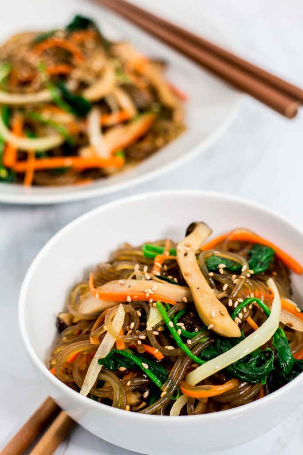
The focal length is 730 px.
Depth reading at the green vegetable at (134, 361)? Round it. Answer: ~0.33 meters
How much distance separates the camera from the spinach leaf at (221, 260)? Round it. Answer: ~0.36 meters
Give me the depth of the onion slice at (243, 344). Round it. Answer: ~0.32 meters
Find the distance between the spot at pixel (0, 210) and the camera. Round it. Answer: ~0.50 meters
